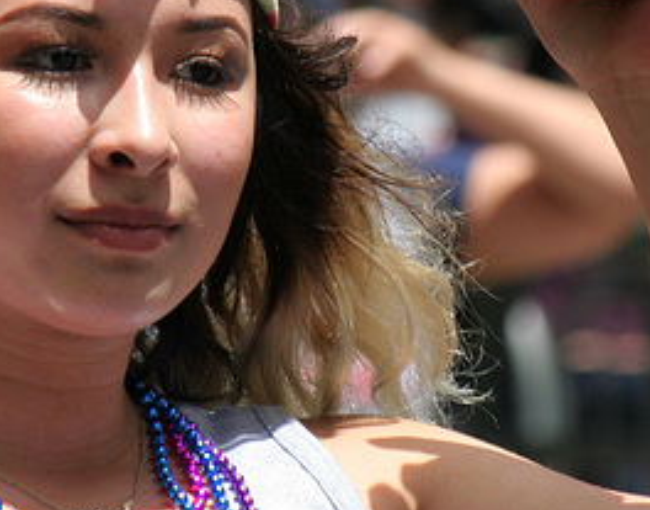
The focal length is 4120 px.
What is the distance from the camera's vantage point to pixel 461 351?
508cm

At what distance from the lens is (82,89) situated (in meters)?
3.87

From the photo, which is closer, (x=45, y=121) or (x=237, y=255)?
(x=45, y=121)

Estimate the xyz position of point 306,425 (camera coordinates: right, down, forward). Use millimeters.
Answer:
(-20, 188, 4566)

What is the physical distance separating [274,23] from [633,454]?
6.01 meters

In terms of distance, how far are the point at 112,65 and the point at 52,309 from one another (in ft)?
0.80

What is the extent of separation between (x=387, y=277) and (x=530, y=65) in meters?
7.63

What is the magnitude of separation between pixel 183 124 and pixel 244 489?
484mm

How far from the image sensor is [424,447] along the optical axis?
4.44 meters

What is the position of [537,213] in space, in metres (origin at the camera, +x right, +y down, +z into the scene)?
(0.44, -0.09, 8.59)

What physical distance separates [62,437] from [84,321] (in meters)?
0.36

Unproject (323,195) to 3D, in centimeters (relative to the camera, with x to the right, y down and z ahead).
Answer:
(0, -7, 474)

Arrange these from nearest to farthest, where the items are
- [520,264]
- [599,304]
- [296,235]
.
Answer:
[296,235] < [520,264] < [599,304]

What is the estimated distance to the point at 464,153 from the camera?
8.97 metres

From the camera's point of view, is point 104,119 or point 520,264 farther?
point 520,264

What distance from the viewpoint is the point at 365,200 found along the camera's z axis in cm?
479

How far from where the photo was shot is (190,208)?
3.92m

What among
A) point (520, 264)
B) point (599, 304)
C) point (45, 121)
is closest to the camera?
point (45, 121)

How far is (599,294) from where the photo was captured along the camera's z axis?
34.3 ft

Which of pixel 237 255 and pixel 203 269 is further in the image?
pixel 237 255

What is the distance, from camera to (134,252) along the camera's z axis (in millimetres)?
3848

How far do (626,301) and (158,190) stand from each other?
262 inches

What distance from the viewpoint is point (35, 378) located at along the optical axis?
415 cm
